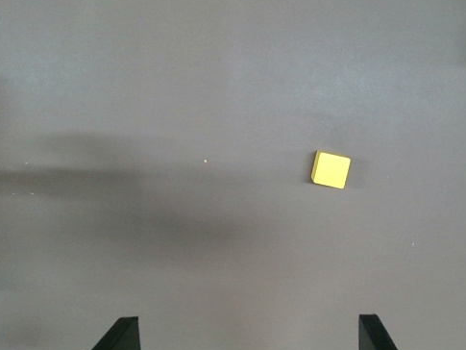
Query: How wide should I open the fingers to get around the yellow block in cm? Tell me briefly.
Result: I'd say 5.5 cm.
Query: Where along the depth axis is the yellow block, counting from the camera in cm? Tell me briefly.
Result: Estimated at 58.9 cm.
